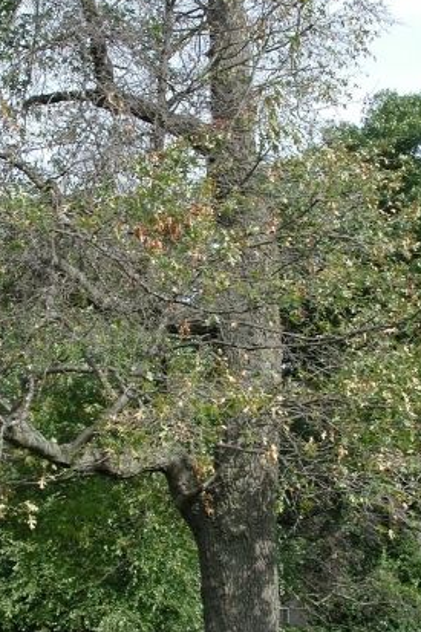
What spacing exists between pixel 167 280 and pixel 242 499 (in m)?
2.99

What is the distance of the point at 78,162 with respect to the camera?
1227 centimetres

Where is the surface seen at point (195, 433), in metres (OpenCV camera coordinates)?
(-0.14, 1.06, 11.24)

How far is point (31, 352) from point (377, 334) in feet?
11.9

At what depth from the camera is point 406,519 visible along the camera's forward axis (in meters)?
14.3

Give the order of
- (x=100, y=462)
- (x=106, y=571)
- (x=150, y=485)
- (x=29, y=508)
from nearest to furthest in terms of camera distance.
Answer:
(x=29, y=508) → (x=100, y=462) → (x=150, y=485) → (x=106, y=571)

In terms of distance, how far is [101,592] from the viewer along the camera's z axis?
25.7m

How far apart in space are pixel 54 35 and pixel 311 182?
3392 mm

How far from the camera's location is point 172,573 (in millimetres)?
25732

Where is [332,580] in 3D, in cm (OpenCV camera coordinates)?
(290, 627, 2981)

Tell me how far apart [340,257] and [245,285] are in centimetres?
114

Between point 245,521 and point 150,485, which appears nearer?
point 245,521

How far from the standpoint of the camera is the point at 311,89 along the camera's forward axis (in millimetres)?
13457

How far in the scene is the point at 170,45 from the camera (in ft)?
44.1

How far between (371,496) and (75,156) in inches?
176

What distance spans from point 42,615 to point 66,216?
650 inches

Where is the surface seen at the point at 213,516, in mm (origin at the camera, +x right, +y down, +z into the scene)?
(32, 2124, 13298)

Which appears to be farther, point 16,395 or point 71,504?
point 71,504

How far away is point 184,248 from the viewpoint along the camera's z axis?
11208 millimetres

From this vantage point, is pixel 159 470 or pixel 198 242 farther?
pixel 159 470

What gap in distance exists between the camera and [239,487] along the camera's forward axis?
13.3 meters

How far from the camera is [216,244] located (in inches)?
456

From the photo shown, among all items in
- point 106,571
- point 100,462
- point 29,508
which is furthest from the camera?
point 106,571
